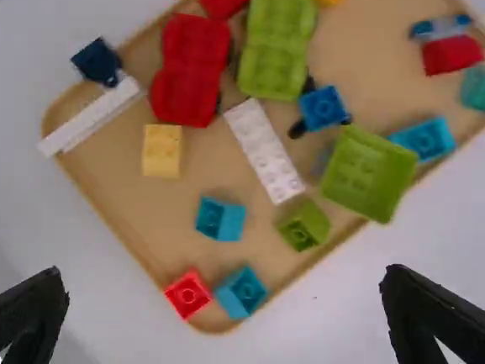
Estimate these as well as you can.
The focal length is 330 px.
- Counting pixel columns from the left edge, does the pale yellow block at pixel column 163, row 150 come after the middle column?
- no
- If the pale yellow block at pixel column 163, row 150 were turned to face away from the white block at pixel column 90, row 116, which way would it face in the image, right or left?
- right
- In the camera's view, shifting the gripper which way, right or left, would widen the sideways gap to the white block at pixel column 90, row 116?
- right
